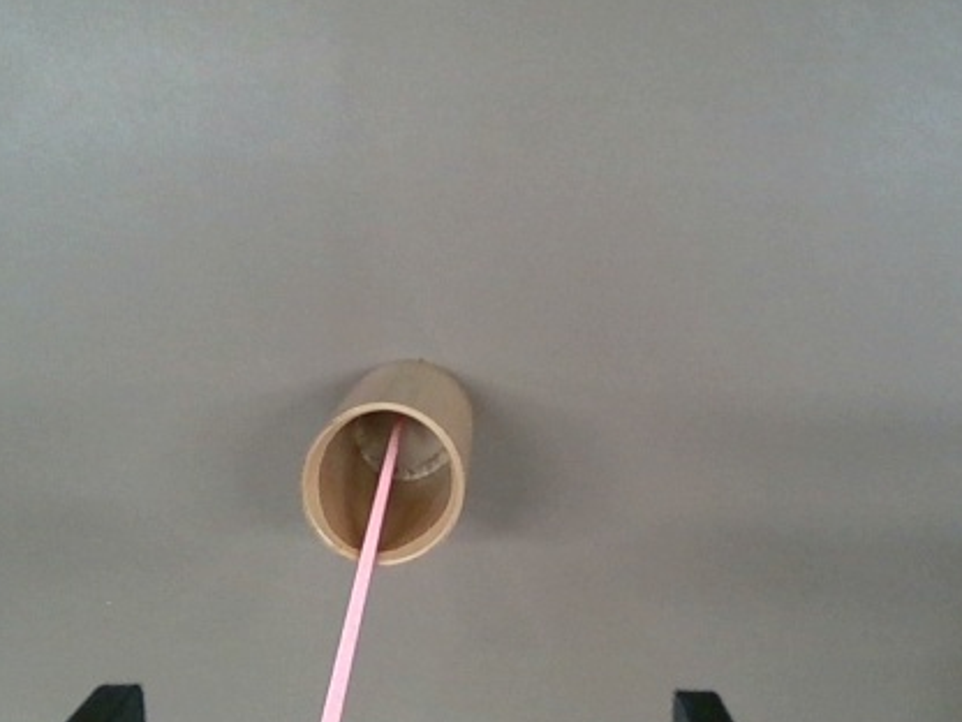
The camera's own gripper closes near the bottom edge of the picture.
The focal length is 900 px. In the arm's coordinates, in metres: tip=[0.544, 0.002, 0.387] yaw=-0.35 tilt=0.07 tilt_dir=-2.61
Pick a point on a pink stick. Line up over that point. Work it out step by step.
Pink stick: at (391, 450)
Going straight down, the gripper lands at: (480, 374)
Error right in the picture ≈ -0.046 m
Error up in the picture ≈ -0.031 m
Picture right, in the arm's axes = (cos(yaw), sin(yaw)) = (cos(-0.35), sin(-0.35)) = (0.939, -0.343)
Picture up, in the arm's axes = (-sin(yaw), cos(yaw)) = (0.343, 0.939)
Move = error right * picture right + error up * picture up = -0.046 * (0.939, -0.343) + (-0.031) * (0.343, 0.939) = (-0.054, -0.013) m
Target = tip + move = (0.544, 0.002) + (-0.054, -0.013) = (0.490, -0.011) m
Length of the move = sqrt((-0.054)^2 + (-0.013)^2) = 0.056 m
Lined up to begin with (within 0.02 m)? 0.056 >= 0.02, so no
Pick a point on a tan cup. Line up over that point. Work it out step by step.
Tan cup: at (345, 459)
Going straight down, the gripper lands at: (480, 374)
Error right in the picture ≈ -0.074 m
Error up in the picture ≈ -0.039 m
Picture right, in the arm's axes = (cos(yaw), sin(yaw)) = (cos(-0.35), sin(-0.35)) = (0.939, -0.343)
Picture up, in the arm's axes = (-sin(yaw), cos(yaw)) = (0.343, 0.939)
Move = error right * picture right + error up * picture up = -0.074 * (0.939, -0.343) + (-0.039) * (0.343, 0.939) = (-0.083, -0.011) m
Target = tip + move = (0.544, 0.002) + (-0.083, -0.011) = (0.461, -0.009) m
Length of the move = sqrt((-0.083)^2 + (-0.011)^2) = 0.084 m
Lined up to begin with (within 0.02 m)? 0.084 >= 0.02, so no
